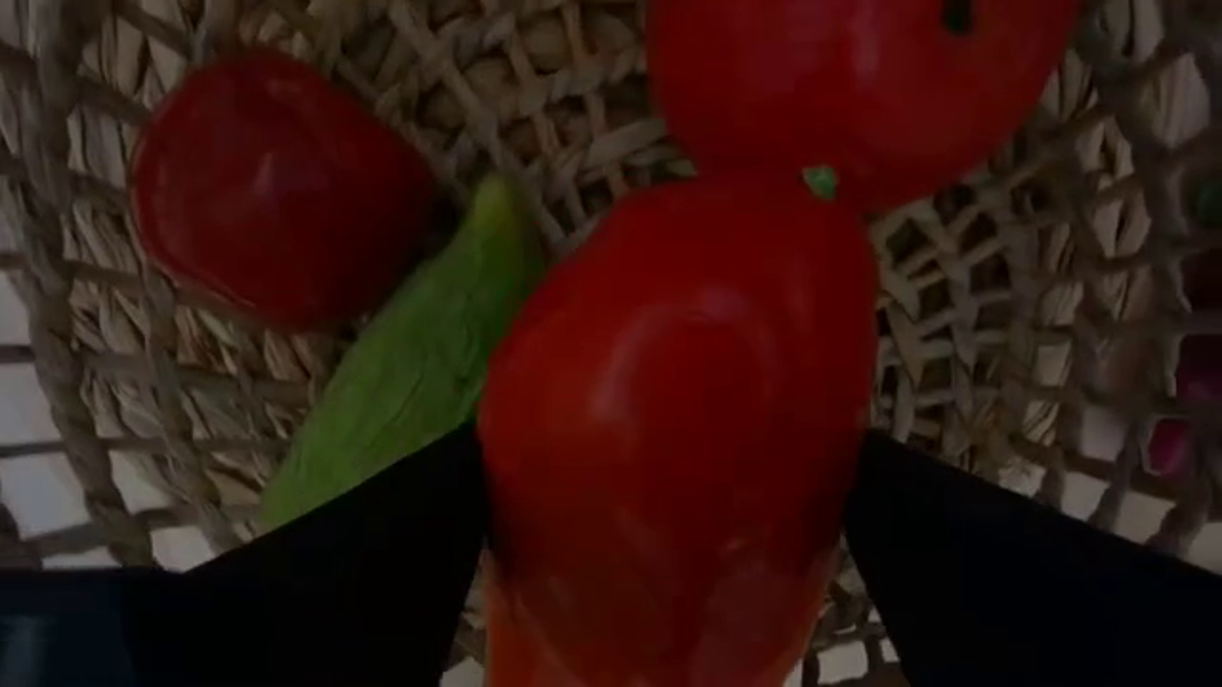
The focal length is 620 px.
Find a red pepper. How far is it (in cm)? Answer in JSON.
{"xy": [669, 420], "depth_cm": 7.7}
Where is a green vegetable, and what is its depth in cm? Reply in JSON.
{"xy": [411, 363], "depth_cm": 13.9}
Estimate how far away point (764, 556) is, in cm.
8.7
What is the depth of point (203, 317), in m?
0.183
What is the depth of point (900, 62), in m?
0.111
